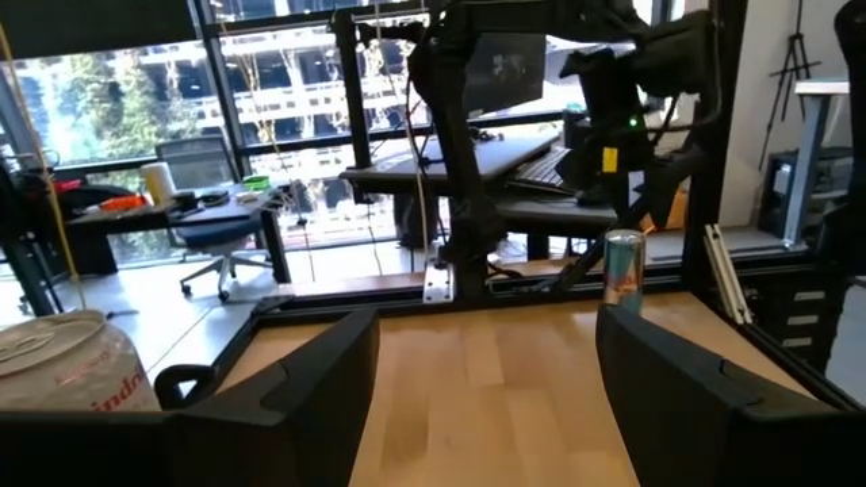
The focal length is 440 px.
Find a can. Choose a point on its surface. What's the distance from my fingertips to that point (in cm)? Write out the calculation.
Where the fingertips would meet: pixel (477, 325), depth ≈ 11.0 cm
Can: pixel (624, 241), depth ≈ 58.8 cm
Ahead = object depth - fingertip depth = 58.8 - 11.0 = 47.8 cm
Right of the fingertips ≈ 24.2 cm
Down from the fingertips ≈ -2.9 cm
Distance = √(ahead² + right² + down²) = √(47.8² + 24.2² + (-2.9)²) = 53.7 cm
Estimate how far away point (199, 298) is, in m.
3.086
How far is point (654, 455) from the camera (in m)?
0.079
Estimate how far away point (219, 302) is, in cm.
298.9
